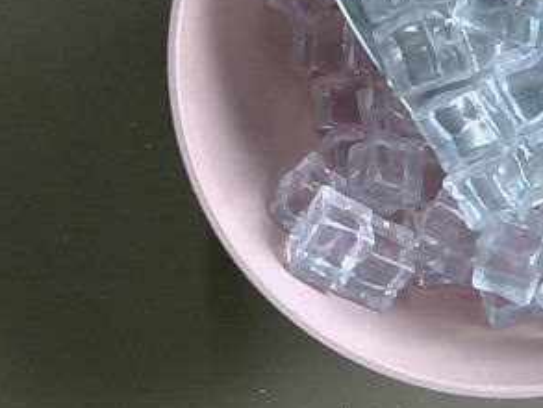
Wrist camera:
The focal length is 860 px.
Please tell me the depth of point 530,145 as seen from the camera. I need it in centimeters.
25.7 centimeters.

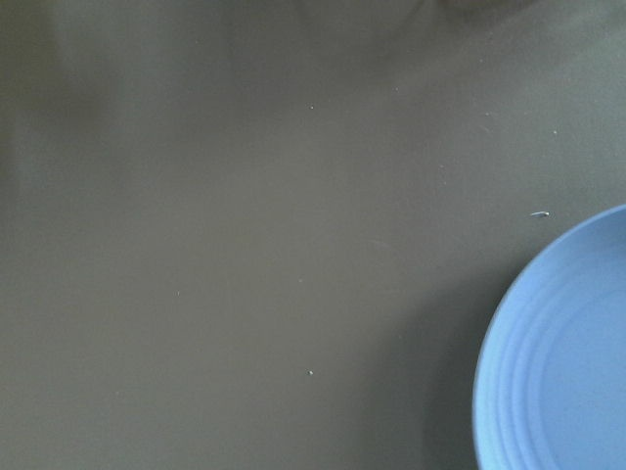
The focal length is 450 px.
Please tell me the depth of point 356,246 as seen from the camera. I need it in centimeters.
26.5 centimeters.

